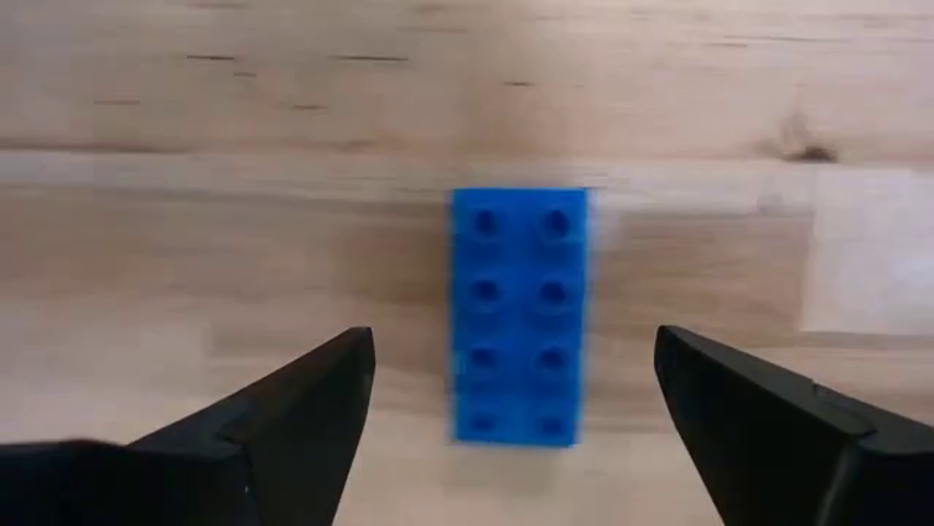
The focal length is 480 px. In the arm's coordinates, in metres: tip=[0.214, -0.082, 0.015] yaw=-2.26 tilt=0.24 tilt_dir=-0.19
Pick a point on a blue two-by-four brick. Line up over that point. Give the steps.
Blue two-by-four brick: at (521, 335)
Spot straight below the gripper: (522, 336)
Gap right in the picture ≈ 0.000 m
Gap up in the picture ≈ 0.000 m
Picture right, in the arm's axes = (cos(yaw), sin(yaw)) = (cos(-2.26), sin(-2.26)) = (-0.636, -0.772)
Picture up, in the arm's axes = (-sin(yaw), cos(yaw)) = (0.772, -0.636)
Move = gap right × picture right + gap up × picture up = 0.000 × (-0.636, -0.772) + 0.000 × (0.772, -0.636) = (0.000, 0.000) m
Goal = tip + move = (0.214, -0.082) + (0.000, 0.000) = (0.214, -0.082) m
Distance to move = √(0.000² + 0.000²) = 0.000 m
Lined up before the move (within 0.02 m)? 0.000 < 0.02, so yes
